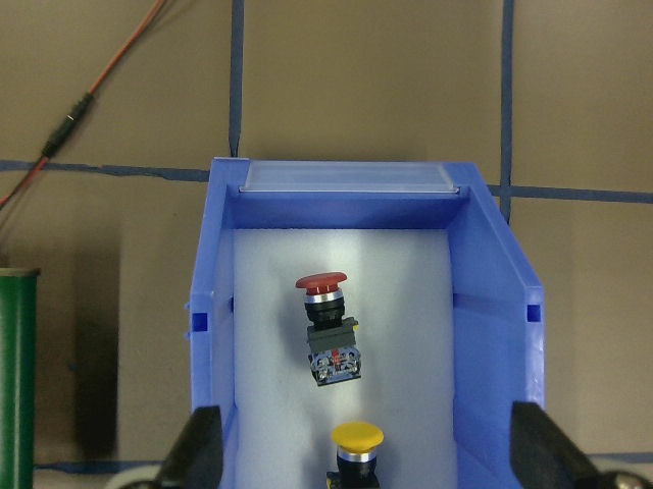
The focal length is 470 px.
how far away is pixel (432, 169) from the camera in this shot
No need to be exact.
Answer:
Depth: 0.40 meters.
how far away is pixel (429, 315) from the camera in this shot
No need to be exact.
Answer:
Depth: 0.41 meters.
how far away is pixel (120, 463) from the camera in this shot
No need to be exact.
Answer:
Depth: 0.40 meters.
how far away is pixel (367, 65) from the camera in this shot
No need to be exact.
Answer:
Depth: 0.45 meters.
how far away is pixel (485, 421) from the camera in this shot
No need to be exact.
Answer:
Depth: 0.36 meters.
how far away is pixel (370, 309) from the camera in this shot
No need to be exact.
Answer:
Depth: 0.41 meters.
